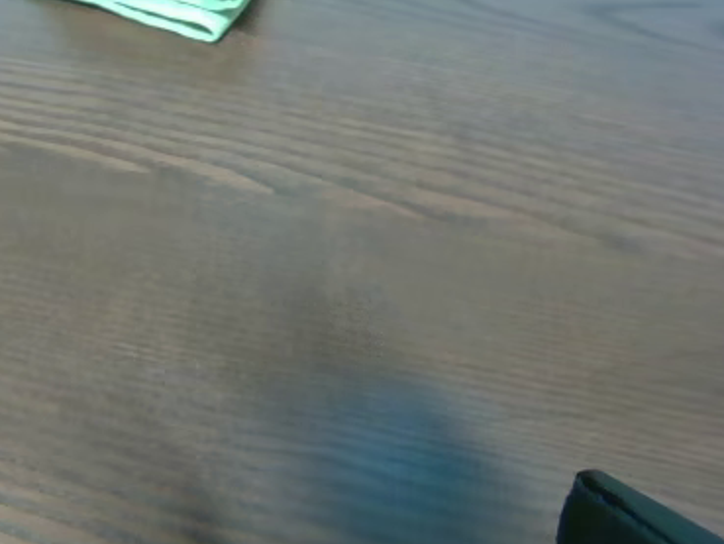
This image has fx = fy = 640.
Can you tell if the surface at (8, 67) is closer to the camera than the surface at (30, 181)?
1. No
2. Yes
1

How far away from the viewer does the surface at (540, 30) sit?
1. 0.996 m
2. 0.314 m
3. 0.461 m
4. 0.678 m
3

is the surface at (391, 6) further away than 0.6 m from cam
1. No
2. Yes
1

farther from camera: the surface at (489, 238) than the surface at (597, 52)?
1. No
2. Yes
1

Tell me how far into the scene the surface at (552, 456) sits, measured from the camera.
1. 0.776 m
2. 0.246 m
3. 0.437 m
4. 1.379 m
2

